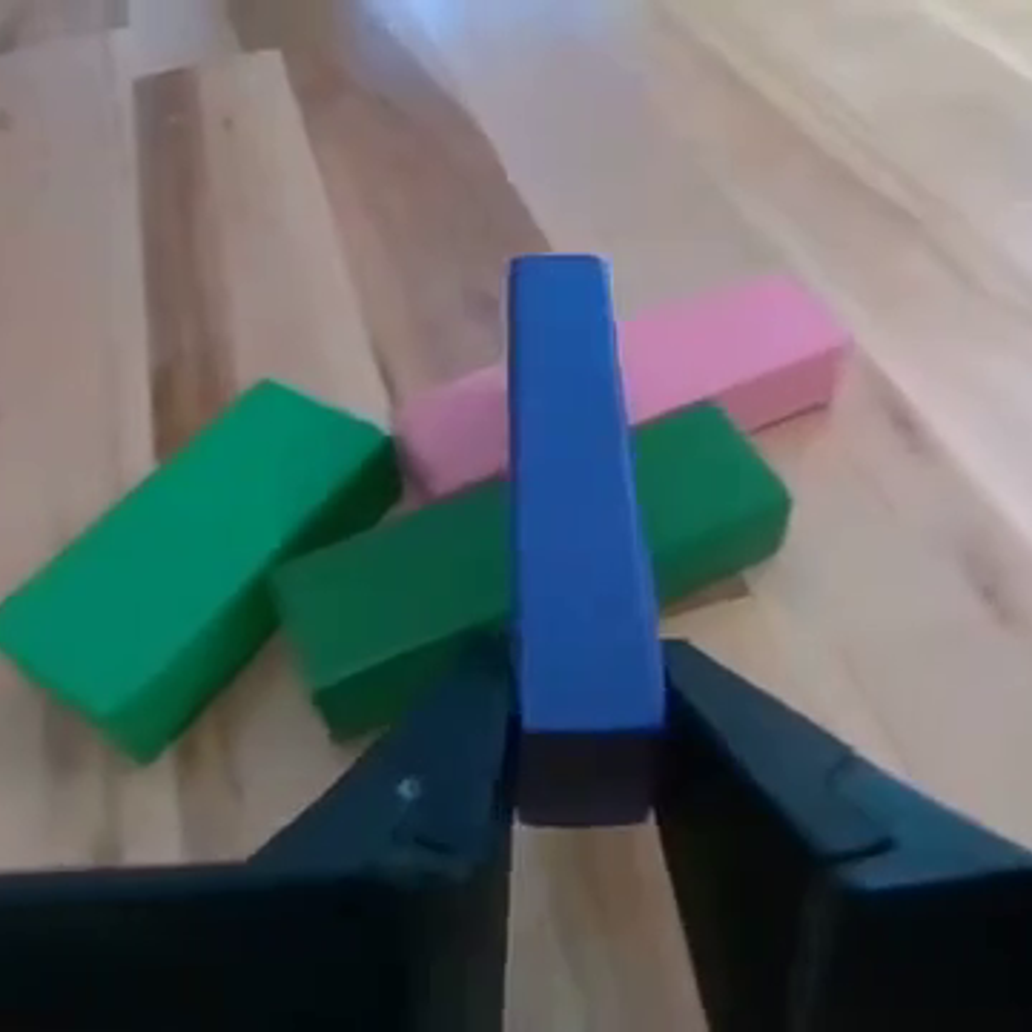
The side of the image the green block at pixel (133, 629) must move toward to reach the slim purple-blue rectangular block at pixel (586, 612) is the right.
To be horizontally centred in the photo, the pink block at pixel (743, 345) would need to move left.
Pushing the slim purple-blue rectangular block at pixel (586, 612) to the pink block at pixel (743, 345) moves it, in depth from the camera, farther
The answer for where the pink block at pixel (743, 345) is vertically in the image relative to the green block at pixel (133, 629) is up.
